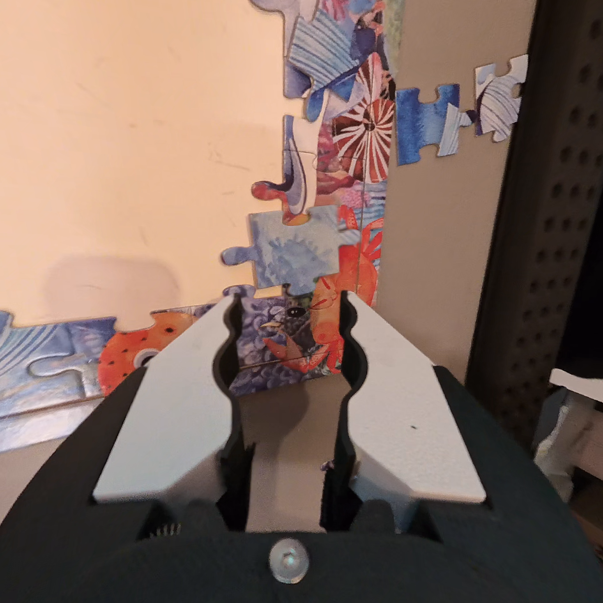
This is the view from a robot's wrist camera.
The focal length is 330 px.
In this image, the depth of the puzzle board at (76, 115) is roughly 0.116m.
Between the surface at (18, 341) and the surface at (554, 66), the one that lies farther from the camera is the surface at (554, 66).
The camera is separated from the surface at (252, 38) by 0.140m.
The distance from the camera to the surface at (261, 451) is 0.184m.
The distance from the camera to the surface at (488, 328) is 0.255m.
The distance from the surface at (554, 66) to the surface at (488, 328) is 0.164m.
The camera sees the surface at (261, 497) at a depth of 0.191m.
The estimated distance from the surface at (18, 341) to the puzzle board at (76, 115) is 0.083m.
